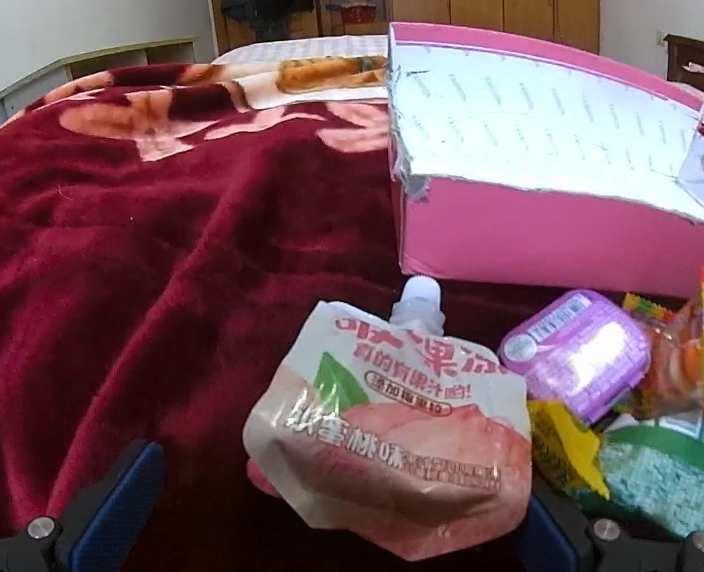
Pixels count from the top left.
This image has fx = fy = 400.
> Need depth of the purple cup at (x=578, y=355) from the camera. Measure in centimeters.
~12.6 cm
> Given the spot at pixel (x=609, y=204) and the red blanket at (x=111, y=278), return the one closer to the camera.
the spot at pixel (x=609, y=204)
> Distance of the red blanket at (x=111, y=278) relative to the purple cup at (x=578, y=355) in centimeters?
~18.8 cm
> Say the depth of the open pink box at (x=565, y=232). Measure in centimeters.
~14.0 cm
> Which is the more faraway one, the spot at pixel (x=43, y=216) or the peach jelly pouch at (x=390, y=427)?
the spot at pixel (x=43, y=216)
> Estimate the camera's range to the spot at pixel (x=159, y=136). Measure in centimeters.
~31.3 cm
> Say the depth of the spot at pixel (x=174, y=562). Measure in centimeters.
~7.6 cm
> Find the depth of the spot at pixel (x=384, y=460). Measure in centimeters.
~7.8 cm
